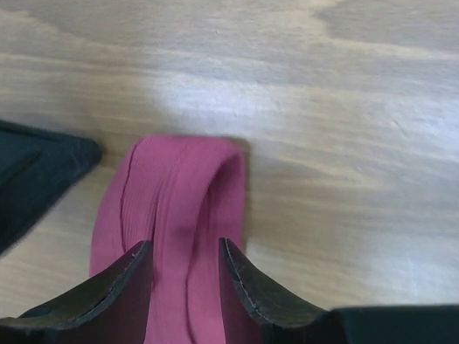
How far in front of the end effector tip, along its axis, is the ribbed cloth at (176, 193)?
1.5 in
